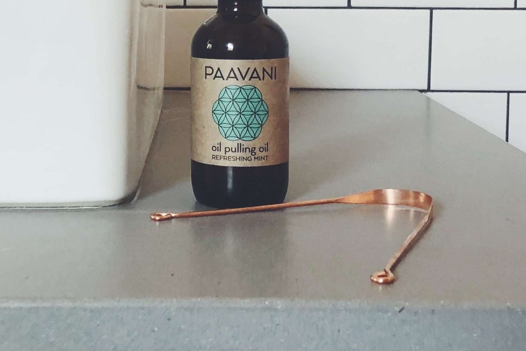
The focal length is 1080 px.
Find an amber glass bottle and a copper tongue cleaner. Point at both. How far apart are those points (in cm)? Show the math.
Amber glass bottle: at (240, 97), depth ≈ 52.1 cm
Copper tongue cleaner: at (354, 199), depth ≈ 54.7 cm
Offset in the image plane ≈ 7.9 cm
Depth offset = 54.7 - 52.1 = 2.6 cm
Straight-line distance = sqrt(offset in the image plane^2 + depth offset^2) = sqrt(7.9^2 + 2.6^2) = 8.3 cm
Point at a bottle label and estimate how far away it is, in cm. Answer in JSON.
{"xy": [239, 111], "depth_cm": 52.2}
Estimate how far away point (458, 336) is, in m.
0.43
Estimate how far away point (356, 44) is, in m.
0.83
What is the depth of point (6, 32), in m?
0.53
